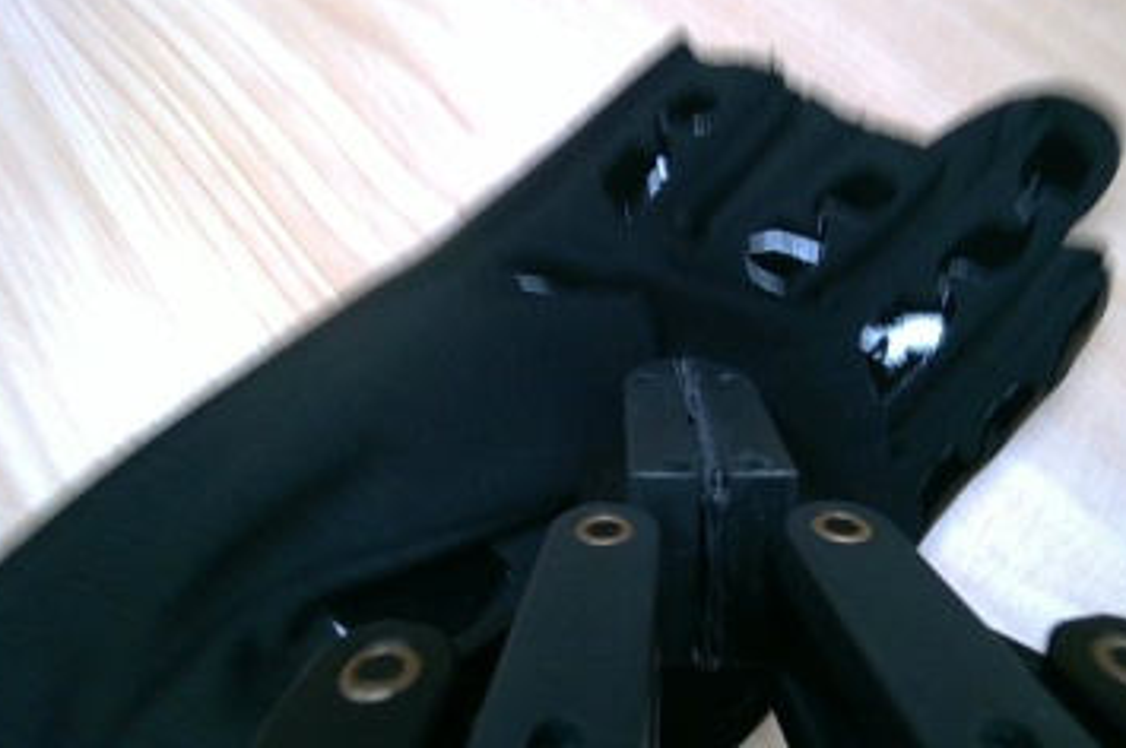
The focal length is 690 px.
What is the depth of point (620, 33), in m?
0.156
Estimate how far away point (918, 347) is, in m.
0.108
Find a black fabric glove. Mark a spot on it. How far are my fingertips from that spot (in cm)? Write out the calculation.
Where the fingertips would meet: at (678, 407), depth ≈ 11.2 cm
Black fabric glove: at (794, 248), depth ≈ 12.3 cm
Ahead = object depth - fingertip depth = 12.3 - 11.2 = 1.1 cm
Right of the fingertips ≈ 2.2 cm
Down from the fingertips ≈ -2.8 cm
Distance = sqrt(ahead^2 + right^2 + down^2) = sqrt(1.1^2 + 2.2^2 + (-2.8)^2) = 3.7 cm
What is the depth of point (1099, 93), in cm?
14.8
